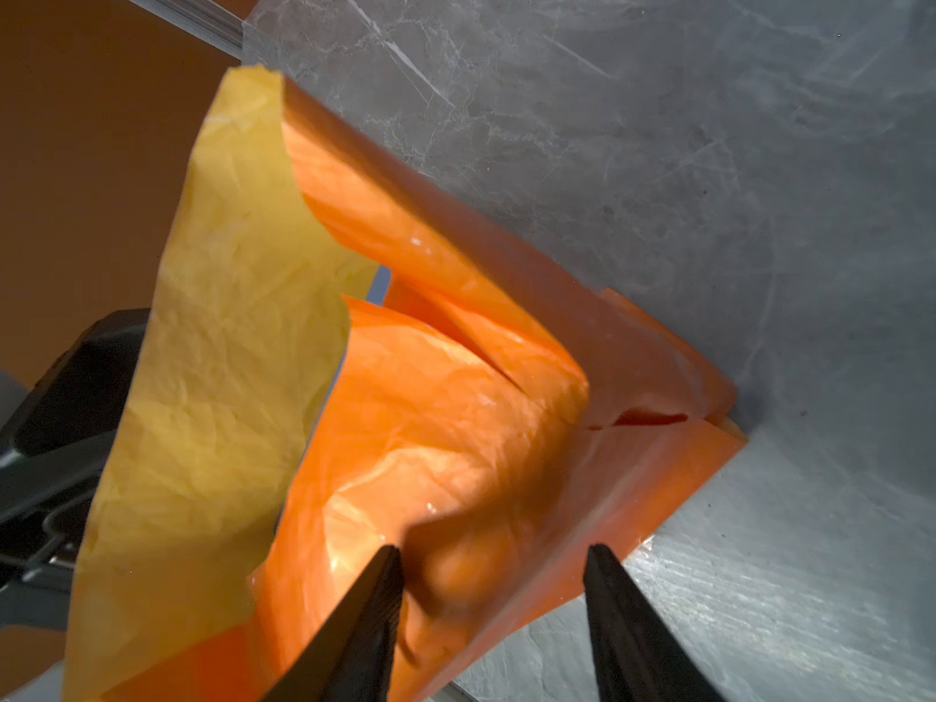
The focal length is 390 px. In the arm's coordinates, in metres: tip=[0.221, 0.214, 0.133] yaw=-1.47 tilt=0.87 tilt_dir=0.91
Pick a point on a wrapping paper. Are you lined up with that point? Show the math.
Wrapping paper: pixel (525, 425)
Going straight down, the gripper lands at: (494, 567)
Gap right in the picture: about 0.017 m
Gap up in the picture: about 0.033 m
Picture right, in the arm's axes = (cos(yaw), sin(yaw)) = (cos(-1.47), sin(-1.47)) = (0.101, -0.995)
Picture up, in the arm's axes = (-sin(yaw), cos(yaw)) = (0.995, 0.101)
Move = gap right * picture right + gap up * picture up = 0.017 * (0.101, -0.995) + 0.033 * (0.995, 0.101) = (0.035, -0.014) m
Target = tip + move = (0.221, 0.214) + (0.035, -0.014) = (0.256, 0.200) m
Distance to move = sqrt(0.035^2 + (-0.014)^2) = 0.038 m
Lined up (within 0.02 m)? 0.038 >= 0.02, so no
